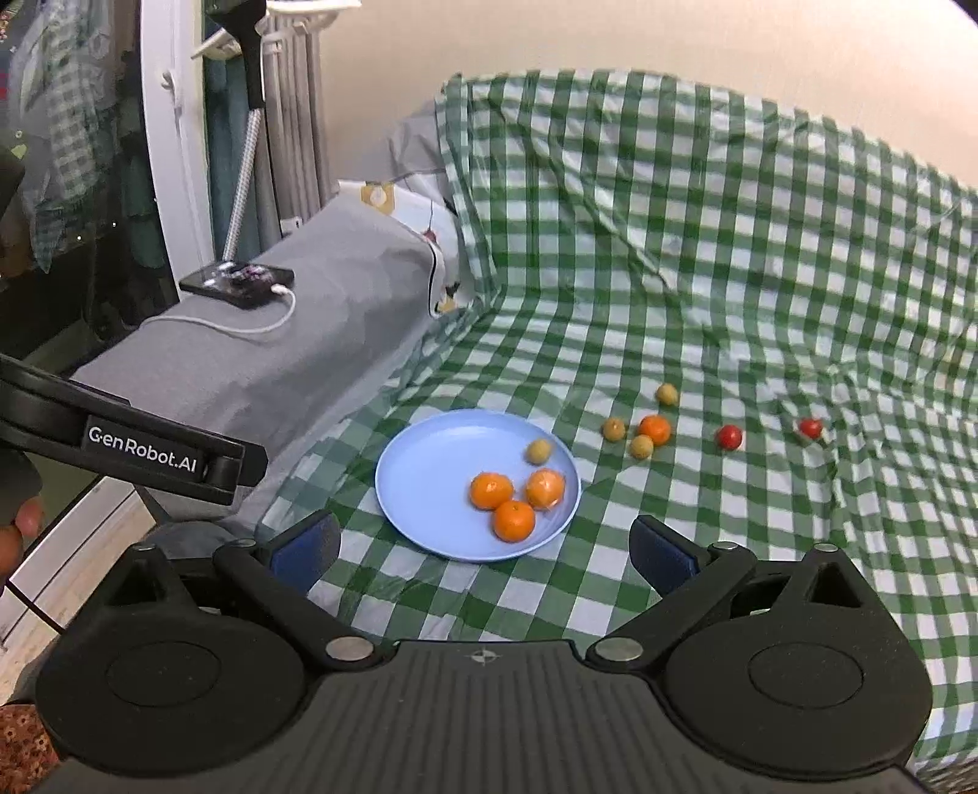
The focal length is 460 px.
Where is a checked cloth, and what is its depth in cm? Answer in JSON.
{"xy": [752, 254], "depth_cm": 62.9}
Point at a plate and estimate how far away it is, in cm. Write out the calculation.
Position in the image: (426, 469)
Endpoints: (375, 485), (580, 485)
Apparent size = 580 - 375 = 205 px
Physical size ≈ 19.6 cm
Depth = focal length · physical size / apparent size = 460 · 19.6 / 205 = 44.0 cm
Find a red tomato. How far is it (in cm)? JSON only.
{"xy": [728, 437], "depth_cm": 49.6}
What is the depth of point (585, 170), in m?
0.67
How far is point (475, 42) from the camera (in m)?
0.73
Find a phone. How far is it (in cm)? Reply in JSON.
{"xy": [242, 285], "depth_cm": 43.9}
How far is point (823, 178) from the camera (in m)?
0.53
